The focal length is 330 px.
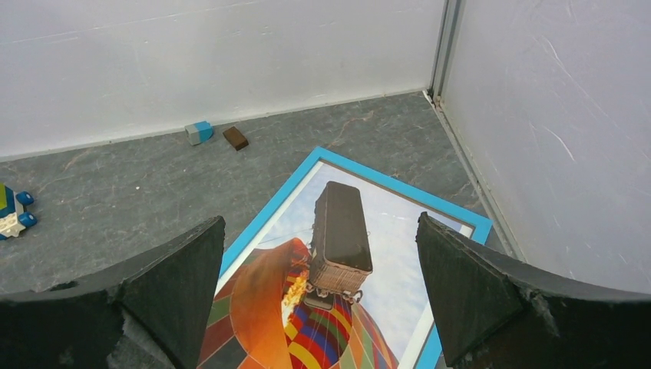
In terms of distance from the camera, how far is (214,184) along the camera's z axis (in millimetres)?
653

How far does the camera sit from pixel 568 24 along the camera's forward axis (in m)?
0.375

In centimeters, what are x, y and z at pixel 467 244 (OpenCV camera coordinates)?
(4.6, 1.9, 10.6)

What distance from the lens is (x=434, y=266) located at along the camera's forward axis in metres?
0.124

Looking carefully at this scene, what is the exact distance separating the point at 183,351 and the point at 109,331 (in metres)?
0.042

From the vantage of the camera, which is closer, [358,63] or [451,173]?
[451,173]

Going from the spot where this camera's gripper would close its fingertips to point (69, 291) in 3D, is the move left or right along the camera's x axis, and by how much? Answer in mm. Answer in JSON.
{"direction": "left", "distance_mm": 50}

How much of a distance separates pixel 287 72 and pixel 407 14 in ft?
0.869

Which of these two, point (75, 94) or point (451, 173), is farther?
point (75, 94)

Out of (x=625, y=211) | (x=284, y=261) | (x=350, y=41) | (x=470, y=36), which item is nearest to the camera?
(x=625, y=211)

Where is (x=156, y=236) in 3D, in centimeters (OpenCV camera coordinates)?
(-30.0, 9.1, 59.3)

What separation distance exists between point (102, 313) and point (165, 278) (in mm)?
26

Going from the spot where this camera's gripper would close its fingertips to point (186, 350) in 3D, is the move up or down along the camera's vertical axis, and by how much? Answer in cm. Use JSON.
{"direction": "down", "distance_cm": 3.6}

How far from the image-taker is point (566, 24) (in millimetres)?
378

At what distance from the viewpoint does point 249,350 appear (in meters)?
0.458

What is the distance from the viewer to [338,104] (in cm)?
75.4

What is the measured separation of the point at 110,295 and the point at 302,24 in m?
0.655

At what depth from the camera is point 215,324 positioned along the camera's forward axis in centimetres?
48.4

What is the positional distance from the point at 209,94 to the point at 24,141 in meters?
0.451

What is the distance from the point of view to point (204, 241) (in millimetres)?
121

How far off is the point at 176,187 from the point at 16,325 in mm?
658

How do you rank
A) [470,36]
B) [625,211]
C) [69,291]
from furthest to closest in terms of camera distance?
[470,36] > [625,211] > [69,291]

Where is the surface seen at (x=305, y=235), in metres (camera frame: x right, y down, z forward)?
(-0.030, 0.084, 0.559)

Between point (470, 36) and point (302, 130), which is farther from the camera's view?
point (302, 130)

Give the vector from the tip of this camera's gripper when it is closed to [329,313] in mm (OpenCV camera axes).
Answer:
(10, 167, 328)

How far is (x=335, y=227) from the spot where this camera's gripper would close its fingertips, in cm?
41.9

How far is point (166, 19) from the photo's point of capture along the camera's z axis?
0.599 metres
